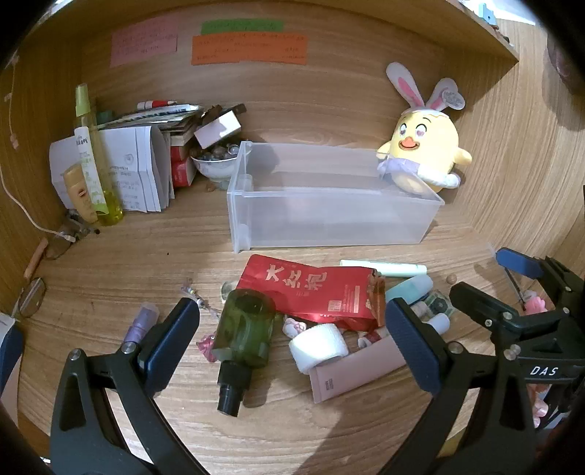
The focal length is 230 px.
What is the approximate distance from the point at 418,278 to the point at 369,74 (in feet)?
1.302

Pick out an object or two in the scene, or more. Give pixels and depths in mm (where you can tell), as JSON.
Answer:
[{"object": "dark green bottle", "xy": [245, 329], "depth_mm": 139}, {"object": "bowl", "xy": [216, 164], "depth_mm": 323}, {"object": "white tape roll", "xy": [318, 347], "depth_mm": 137}, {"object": "red foil tea packet", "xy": [314, 289], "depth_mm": 194}, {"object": "clear plastic bin", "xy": [329, 216]}, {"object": "tall yellow-green spray bottle", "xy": [97, 164]}]

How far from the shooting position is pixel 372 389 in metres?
0.140

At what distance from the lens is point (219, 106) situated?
1.049ft

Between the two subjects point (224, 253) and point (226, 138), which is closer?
point (224, 253)

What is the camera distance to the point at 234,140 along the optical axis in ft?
1.183

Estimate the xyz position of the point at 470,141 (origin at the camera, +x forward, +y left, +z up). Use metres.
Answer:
(0.314, -0.358, 0.190)

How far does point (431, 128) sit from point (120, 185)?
20.58 inches

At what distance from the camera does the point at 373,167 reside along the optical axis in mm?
368

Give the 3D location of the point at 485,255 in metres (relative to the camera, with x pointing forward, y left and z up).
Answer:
(0.278, -0.331, -0.033)

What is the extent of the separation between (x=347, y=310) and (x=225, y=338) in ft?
0.316

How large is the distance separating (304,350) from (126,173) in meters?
0.315

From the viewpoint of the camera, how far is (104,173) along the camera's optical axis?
0.230 meters

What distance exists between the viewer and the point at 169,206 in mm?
310

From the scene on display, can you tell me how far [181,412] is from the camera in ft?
0.368

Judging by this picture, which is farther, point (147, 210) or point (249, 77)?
point (249, 77)

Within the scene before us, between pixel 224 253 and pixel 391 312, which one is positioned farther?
pixel 224 253

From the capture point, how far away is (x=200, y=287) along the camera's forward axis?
20.7 centimetres
